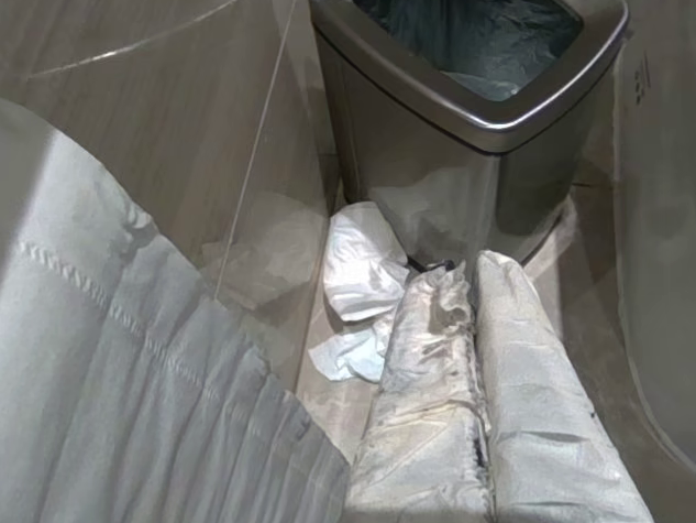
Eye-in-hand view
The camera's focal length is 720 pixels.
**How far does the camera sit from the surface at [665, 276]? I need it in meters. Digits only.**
0.637

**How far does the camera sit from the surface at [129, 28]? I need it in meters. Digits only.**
0.350

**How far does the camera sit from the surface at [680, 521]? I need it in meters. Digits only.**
0.648

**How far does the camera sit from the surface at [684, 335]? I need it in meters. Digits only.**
0.604

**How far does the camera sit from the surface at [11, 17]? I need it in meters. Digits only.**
0.264

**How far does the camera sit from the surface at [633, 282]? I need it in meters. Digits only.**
0.712

